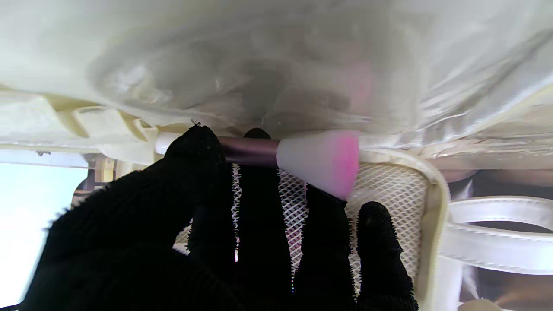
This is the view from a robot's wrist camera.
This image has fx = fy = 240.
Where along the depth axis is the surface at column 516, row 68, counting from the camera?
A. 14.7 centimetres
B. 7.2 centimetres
B.
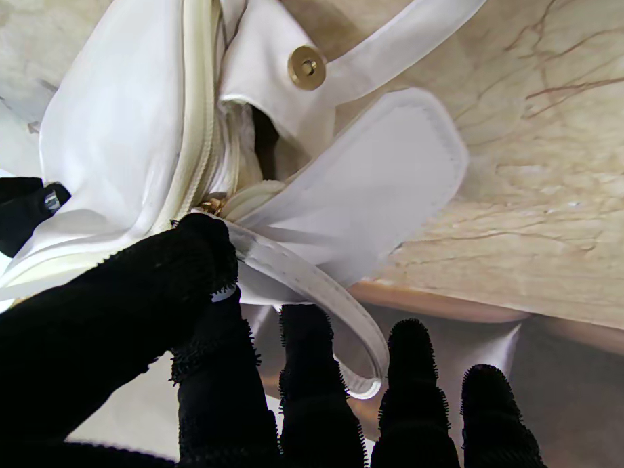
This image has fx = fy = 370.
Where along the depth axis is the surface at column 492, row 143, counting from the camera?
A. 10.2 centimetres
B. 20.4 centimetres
B.
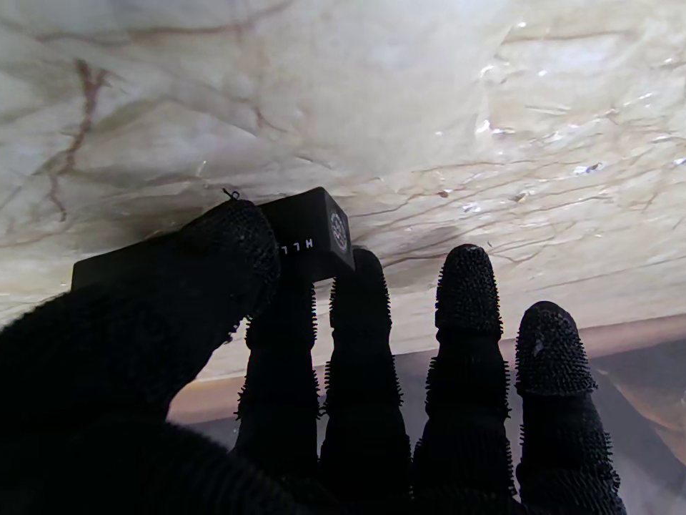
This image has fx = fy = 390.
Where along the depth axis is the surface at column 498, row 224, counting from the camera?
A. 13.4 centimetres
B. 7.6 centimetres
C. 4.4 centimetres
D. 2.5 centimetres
A.
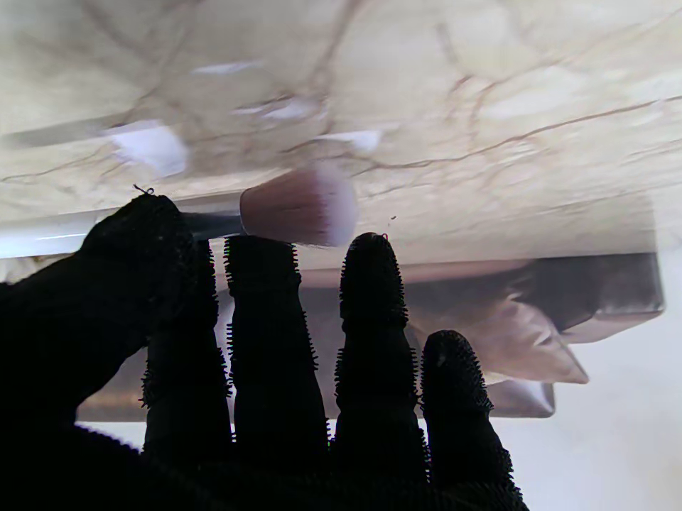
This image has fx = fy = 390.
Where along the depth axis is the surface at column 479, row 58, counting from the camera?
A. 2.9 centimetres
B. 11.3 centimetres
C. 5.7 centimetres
B.
